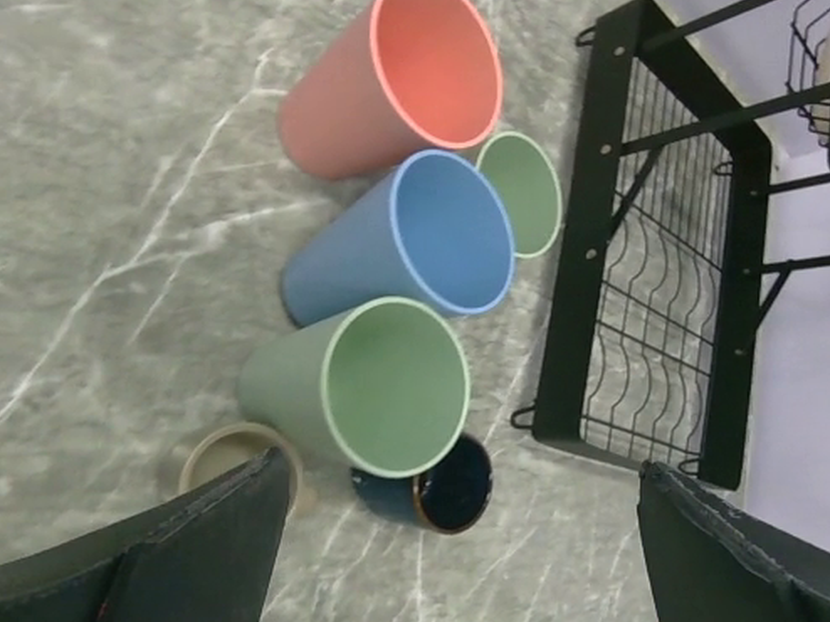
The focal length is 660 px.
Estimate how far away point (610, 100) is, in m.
0.559
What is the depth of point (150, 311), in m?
0.361
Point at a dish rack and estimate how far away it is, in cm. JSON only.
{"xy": [661, 308], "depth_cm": 71.1}
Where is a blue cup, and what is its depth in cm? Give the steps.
Location: (429, 236)
Endpoints: (311, 241), (509, 228)
Size in the image = √((509 - 311)² + (241 - 228)²) = 198 px
True size ≈ 11.4 cm
Depth = focal length × true size / size in the image = 660 × 11.4 / 198 = 38.0 cm
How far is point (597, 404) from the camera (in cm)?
62.8
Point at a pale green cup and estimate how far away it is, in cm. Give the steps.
Location: (365, 387)
Endpoints: (268, 344), (467, 412)
Size in the image = √((467 - 268)² + (412 - 344)²) = 210 px
True size ≈ 11.7 cm
Depth = focal length × true size / size in the image = 660 × 11.7 / 210 = 36.8 cm
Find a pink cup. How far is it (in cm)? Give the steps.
Location: (407, 81)
Endpoints: (283, 102), (495, 50)
Size in the image = √((495 - 283)² + (102 - 50)²) = 218 px
True size ≈ 13.3 cm
Depth = focal length × true size / size in the image = 660 × 13.3 / 218 = 40.3 cm
